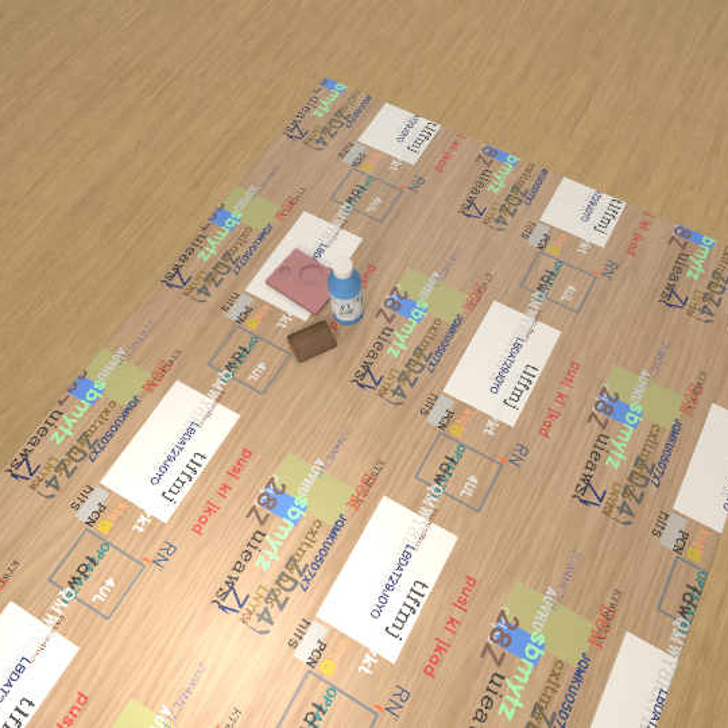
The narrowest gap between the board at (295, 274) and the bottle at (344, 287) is 1.2 cm.
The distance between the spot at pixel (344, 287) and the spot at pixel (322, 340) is 12.0 cm.
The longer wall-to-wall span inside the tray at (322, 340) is 6.6 cm.
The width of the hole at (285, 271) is 1.9 cm.
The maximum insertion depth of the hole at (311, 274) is 0.5 cm.
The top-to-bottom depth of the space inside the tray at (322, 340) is 0.8 cm.
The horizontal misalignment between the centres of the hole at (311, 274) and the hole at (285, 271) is 4.5 cm.
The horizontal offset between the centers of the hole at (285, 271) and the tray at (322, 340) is 13.9 cm.
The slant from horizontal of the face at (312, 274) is 1°.
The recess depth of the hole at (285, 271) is 0.5 cm.
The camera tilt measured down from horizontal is 66°.
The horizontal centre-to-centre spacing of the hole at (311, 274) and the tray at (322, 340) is 12.3 cm.
